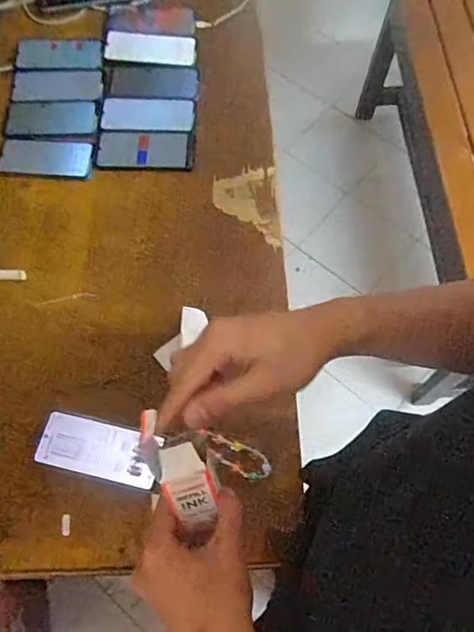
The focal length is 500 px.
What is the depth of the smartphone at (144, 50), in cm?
91.4
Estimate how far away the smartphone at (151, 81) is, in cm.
88.9
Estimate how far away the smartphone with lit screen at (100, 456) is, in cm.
65.2
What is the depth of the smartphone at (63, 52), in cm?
92.1
